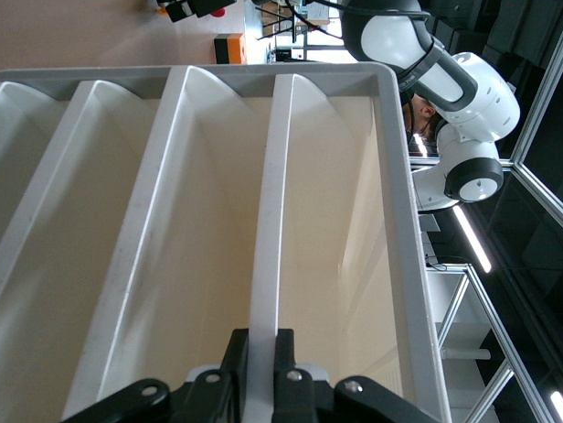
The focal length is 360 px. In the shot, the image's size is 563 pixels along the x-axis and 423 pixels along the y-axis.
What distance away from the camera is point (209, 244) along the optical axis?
10.65 inches

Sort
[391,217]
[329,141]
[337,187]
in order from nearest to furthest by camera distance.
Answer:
[391,217] → [329,141] → [337,187]

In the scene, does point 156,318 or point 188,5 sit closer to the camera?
point 156,318

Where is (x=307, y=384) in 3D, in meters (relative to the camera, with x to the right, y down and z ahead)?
(0.008, 0.055, 0.113)

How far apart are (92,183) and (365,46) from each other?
35.5cm

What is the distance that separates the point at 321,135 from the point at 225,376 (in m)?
0.189

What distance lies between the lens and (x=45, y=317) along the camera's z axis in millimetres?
190

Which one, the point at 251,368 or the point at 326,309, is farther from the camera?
the point at 326,309

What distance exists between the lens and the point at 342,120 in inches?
9.98

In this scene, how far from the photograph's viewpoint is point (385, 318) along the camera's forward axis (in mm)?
214

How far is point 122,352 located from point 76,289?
0.274 feet

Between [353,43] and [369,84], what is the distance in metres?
0.240

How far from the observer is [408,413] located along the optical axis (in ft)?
0.313

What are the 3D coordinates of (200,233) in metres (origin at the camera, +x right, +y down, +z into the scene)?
(-0.057, 0.016, 0.250)

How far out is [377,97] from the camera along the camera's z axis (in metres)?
0.225

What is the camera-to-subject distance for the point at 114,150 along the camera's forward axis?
0.840 feet

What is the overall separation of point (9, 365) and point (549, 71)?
1.636 meters

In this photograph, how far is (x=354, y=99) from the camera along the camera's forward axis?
24.2cm

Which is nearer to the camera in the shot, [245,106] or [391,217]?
[391,217]

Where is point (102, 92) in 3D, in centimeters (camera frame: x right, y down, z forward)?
(-12.2, -8.1, 24.2)

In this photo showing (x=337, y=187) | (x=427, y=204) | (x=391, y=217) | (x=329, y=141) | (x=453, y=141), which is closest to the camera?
(x=391, y=217)

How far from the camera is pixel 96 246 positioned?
9.20 inches

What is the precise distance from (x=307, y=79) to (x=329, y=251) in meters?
0.232
